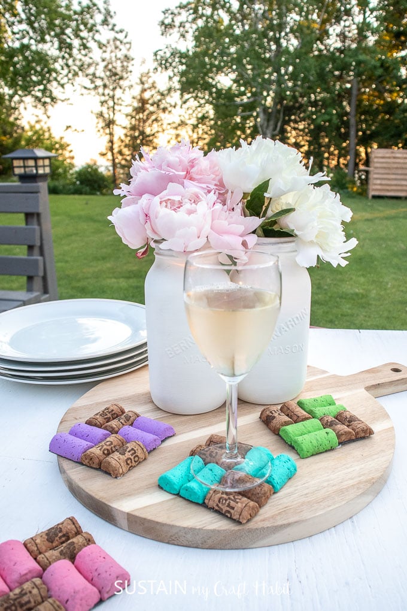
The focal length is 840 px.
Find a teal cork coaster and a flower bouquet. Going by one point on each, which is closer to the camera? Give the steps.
Teal cork coaster: at (229, 496), depth ≈ 65.5 cm
Flower bouquet: at (230, 226), depth ≈ 73.2 cm
Depths: 65.5 < 73.2
Closer to the camera: teal cork coaster
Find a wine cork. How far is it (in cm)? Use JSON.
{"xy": [65, 550], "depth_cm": 60.9}
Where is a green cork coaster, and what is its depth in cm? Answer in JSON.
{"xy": [321, 426], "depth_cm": 75.2}
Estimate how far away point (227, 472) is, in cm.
67.9
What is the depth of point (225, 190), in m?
0.776
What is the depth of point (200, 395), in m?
0.803
